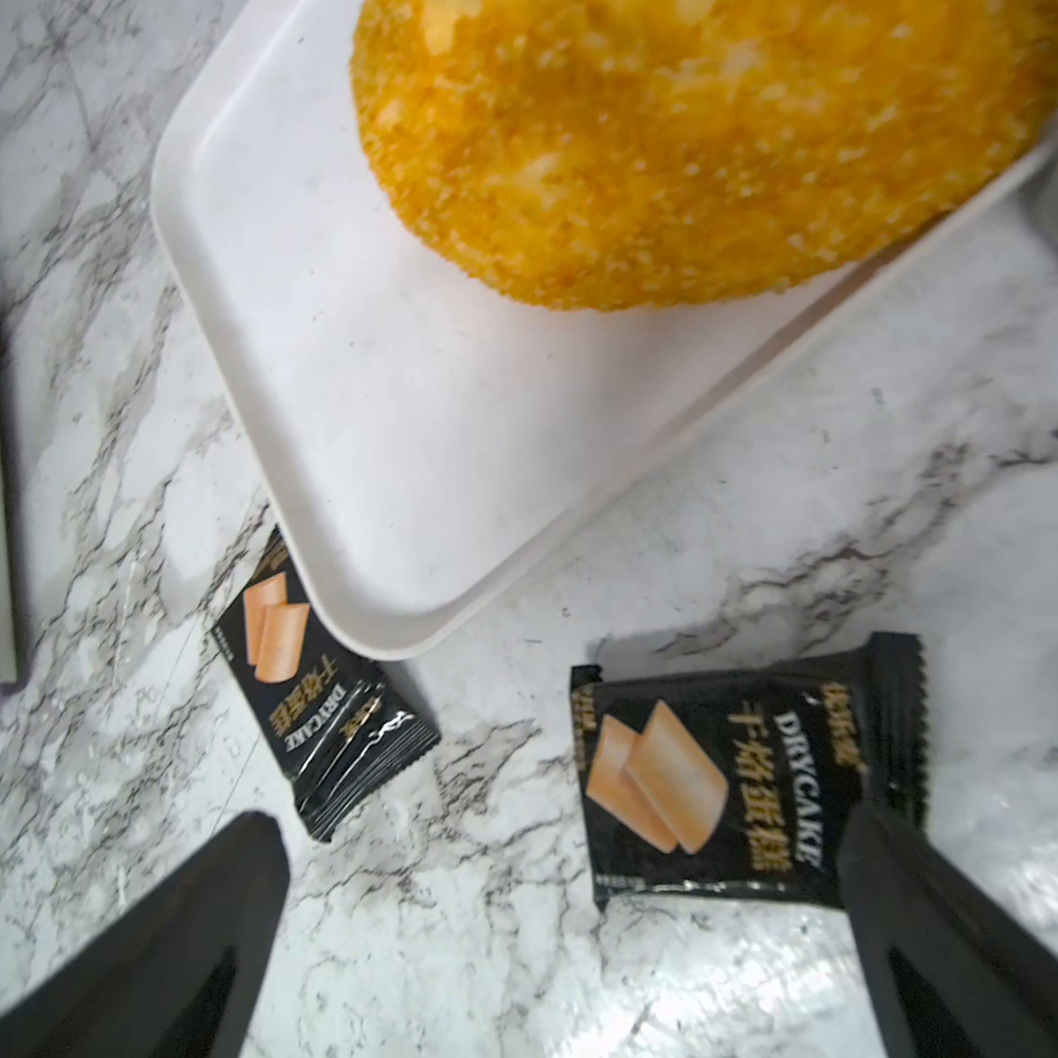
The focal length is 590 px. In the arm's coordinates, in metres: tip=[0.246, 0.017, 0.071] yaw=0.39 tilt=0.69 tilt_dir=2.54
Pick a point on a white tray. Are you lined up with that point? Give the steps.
White tray: at (451, 420)
Spot straight below the gripper: (647, 768)
Error right in the image ≈ -0.065 m
Error up in the image ≈ 0.085 m
Image right, in the arm's axes = (cos(yaw), sin(yaw)) = (cos(0.39), sin(0.39)) = (0.925, 0.380)
Image up, in the arm's axes = (-sin(yaw), cos(yaw)) = (-0.380, 0.925)
Move = error right × image right + error up × image up = -0.065 × (0.925, 0.380) + 0.085 × (-0.380, 0.925) = (-0.092, 0.054) m
Goal = tip + move = (0.246, 0.017) + (-0.092, 0.054) = (0.154, 0.071) m
Distance to move = √((-0.092)² + 0.054²) = 0.107 m
Lined up (within 0.02 m)? 0.107 ≥ 0.02, so no
